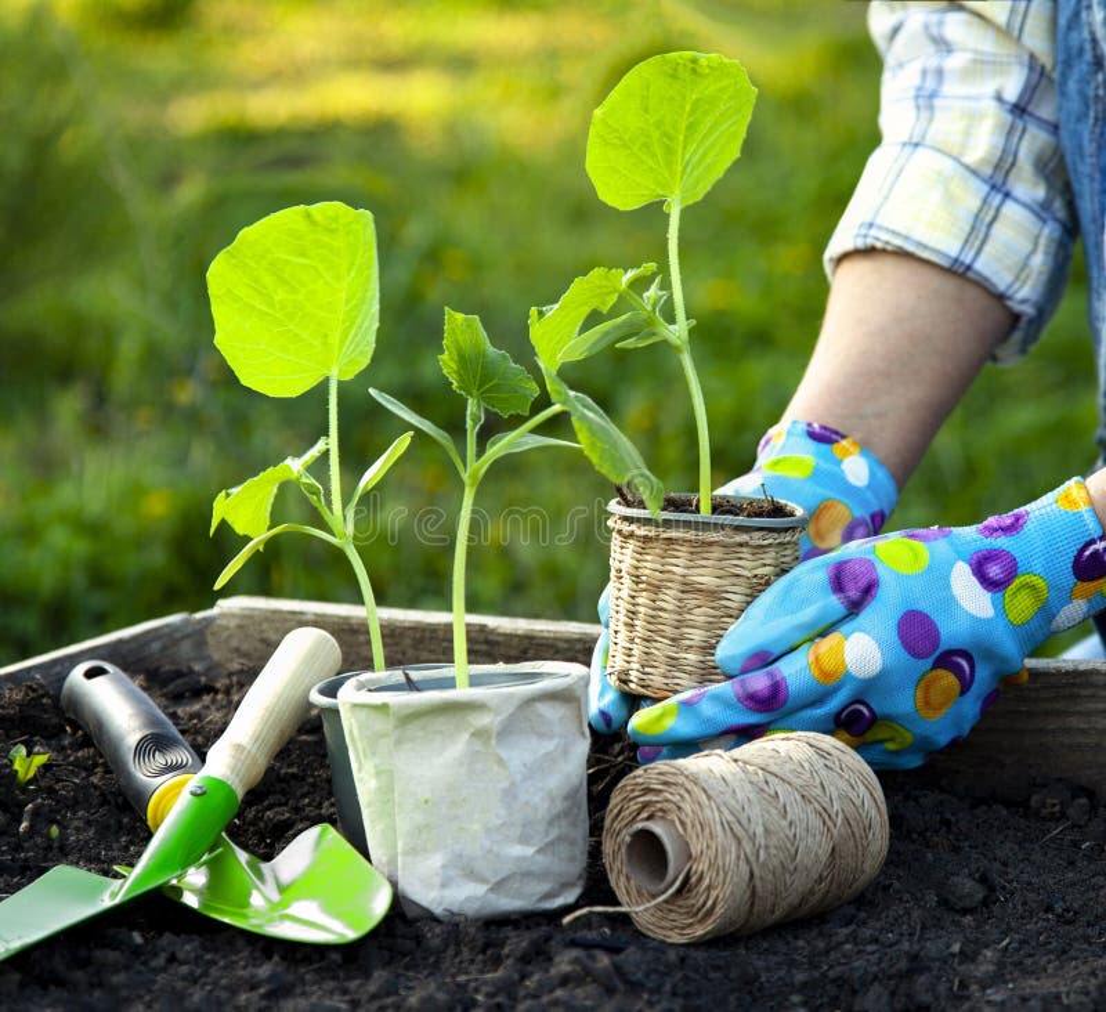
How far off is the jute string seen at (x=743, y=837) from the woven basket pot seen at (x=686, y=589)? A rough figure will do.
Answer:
The actual distance between the woven basket pot seen at (x=686, y=589) and the jute string seen at (x=743, y=837) is close to 11 centimetres.
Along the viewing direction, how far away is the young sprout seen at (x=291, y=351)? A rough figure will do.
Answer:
In this image, the depth of the young sprout seen at (x=291, y=351) is roughly 67 centimetres.
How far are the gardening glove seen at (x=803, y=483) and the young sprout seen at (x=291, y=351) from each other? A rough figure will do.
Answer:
The direct distance between the gardening glove seen at (x=803, y=483) and the young sprout seen at (x=291, y=351) works out to 23 centimetres.
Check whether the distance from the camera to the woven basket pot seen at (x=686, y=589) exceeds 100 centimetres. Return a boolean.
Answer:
false
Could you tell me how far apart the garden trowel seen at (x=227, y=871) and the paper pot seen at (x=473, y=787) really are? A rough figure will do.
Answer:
In the real scene, the garden trowel seen at (x=227, y=871) and the paper pot seen at (x=473, y=787) are separated by 9 centimetres, point to point.
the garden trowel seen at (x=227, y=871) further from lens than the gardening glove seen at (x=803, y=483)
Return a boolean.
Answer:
false
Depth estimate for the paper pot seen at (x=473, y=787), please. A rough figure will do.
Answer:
Along the camera's viewing axis, the paper pot seen at (x=473, y=787) is 62 centimetres out.
